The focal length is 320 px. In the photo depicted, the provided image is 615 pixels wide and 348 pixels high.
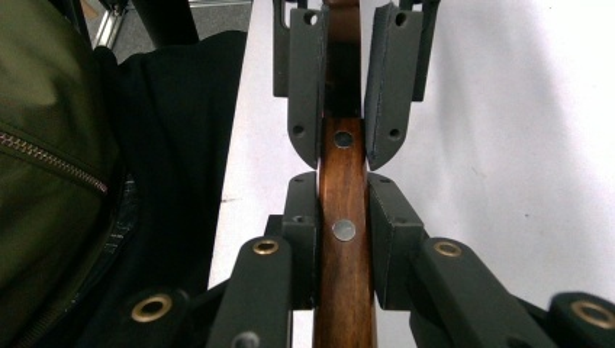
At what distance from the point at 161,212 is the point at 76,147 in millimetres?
64

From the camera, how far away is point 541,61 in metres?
0.15

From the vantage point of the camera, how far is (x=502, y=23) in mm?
165

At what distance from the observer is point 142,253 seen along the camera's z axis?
208 mm

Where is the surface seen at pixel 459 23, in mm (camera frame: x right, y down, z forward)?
(81, -81, 168)

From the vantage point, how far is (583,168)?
0.13 metres

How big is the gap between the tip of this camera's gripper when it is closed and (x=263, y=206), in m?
0.04

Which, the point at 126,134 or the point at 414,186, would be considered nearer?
the point at 414,186

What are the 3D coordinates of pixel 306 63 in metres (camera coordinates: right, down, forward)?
(0.000, -0.025, 0.071)

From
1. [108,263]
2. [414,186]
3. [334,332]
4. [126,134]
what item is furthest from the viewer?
[126,134]

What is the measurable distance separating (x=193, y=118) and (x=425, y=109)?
166mm

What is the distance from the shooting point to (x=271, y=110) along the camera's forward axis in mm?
159

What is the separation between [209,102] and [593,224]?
23.3 cm

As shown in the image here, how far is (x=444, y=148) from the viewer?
0.464 feet

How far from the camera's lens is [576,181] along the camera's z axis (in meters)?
0.13

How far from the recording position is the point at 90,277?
20.0 centimetres

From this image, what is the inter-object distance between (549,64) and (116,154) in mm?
268

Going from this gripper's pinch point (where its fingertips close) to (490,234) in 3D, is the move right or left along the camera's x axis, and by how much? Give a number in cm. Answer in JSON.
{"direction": "right", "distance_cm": 6.4}

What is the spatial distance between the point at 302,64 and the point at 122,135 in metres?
0.20

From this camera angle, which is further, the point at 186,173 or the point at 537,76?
the point at 186,173

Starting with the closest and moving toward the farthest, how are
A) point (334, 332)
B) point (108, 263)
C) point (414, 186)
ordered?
point (334, 332) → point (414, 186) → point (108, 263)

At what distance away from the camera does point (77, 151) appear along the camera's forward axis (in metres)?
0.19

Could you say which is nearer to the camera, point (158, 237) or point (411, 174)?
point (411, 174)

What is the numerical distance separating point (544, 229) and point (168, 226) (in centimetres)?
21.1

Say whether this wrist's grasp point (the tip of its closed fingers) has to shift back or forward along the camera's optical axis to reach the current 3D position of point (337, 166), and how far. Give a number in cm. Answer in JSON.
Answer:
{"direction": "back", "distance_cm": 3.2}

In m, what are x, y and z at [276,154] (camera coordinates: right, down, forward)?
(-0.015, -0.009, 0.149)

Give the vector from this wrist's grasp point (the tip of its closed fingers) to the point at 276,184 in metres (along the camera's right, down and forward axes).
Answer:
(-0.023, -0.002, 0.031)
